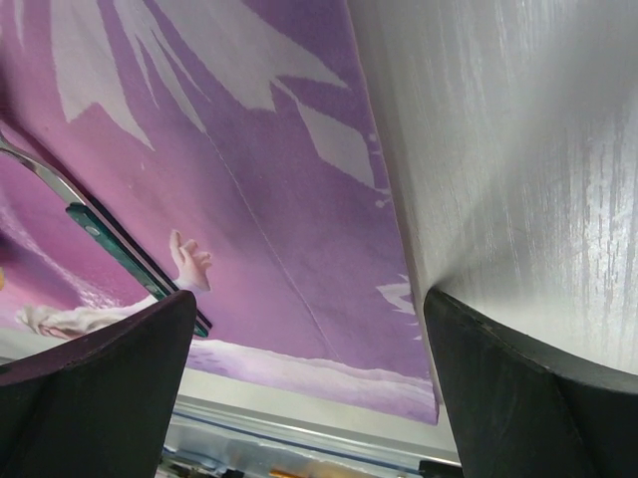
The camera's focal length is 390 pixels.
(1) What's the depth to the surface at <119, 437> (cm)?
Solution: 9.1 cm
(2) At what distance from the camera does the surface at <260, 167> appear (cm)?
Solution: 11.7 cm
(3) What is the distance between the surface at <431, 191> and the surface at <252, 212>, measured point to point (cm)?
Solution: 6.0 cm
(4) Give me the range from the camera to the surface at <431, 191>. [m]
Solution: 0.107 m
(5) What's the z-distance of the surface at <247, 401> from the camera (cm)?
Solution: 38.4 cm
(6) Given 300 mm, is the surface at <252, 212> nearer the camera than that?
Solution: yes
